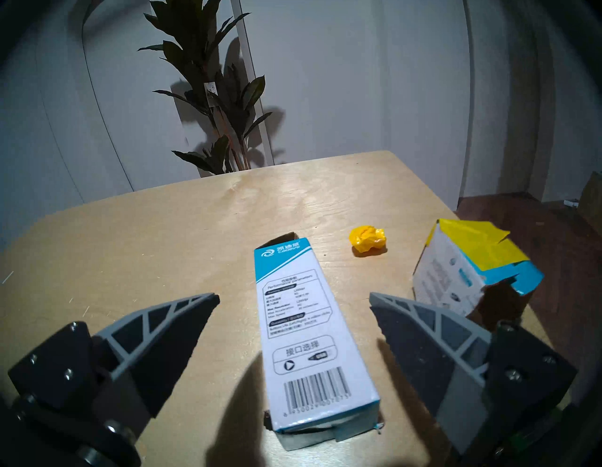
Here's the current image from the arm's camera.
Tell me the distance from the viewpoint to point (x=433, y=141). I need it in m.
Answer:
1.32 metres
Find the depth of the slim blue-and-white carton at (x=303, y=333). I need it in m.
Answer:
0.11 metres
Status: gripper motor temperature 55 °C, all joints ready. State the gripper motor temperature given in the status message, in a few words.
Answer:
55 °C
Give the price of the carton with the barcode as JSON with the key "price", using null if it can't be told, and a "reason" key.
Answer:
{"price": null, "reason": "The photo can't show what the carton costs."}
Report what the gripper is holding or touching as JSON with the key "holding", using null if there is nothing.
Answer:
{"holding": null}
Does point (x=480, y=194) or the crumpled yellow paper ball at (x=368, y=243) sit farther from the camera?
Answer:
point (x=480, y=194)
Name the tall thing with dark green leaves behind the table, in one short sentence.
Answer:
It is a leafy plant.
